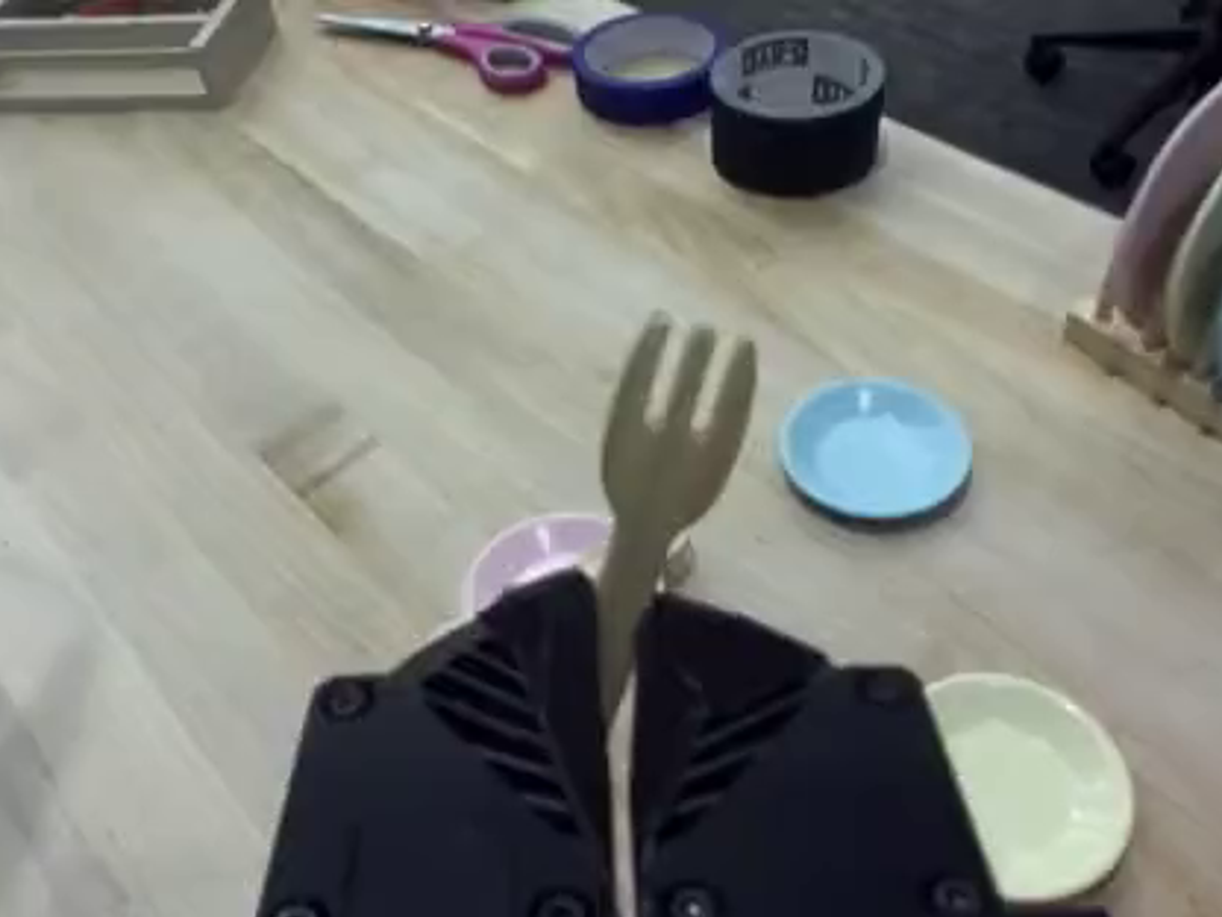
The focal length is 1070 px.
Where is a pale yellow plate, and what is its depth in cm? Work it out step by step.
Pixel: (1038, 762)
Endpoints: (1006, 678), (1085, 890)
Size in the image = √((1085 − 1006)² + (890 − 678)²) = 226 px
Real size ≈ 7.3 cm
Depth = focal length × real size ÷ size in the image = 1070 × 7.3 ÷ 226 = 34.6 cm
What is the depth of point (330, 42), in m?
0.754
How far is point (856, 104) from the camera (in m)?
0.555
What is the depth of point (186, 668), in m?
0.422
